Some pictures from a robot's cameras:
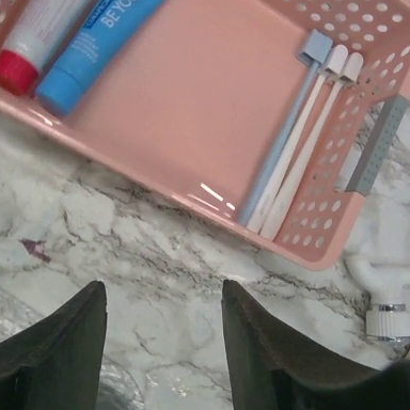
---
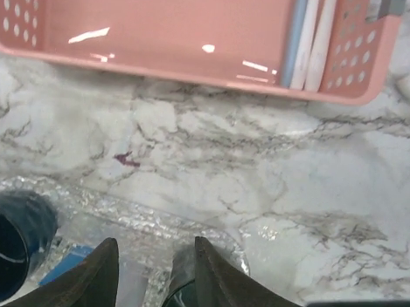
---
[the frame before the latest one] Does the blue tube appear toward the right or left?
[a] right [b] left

[b]

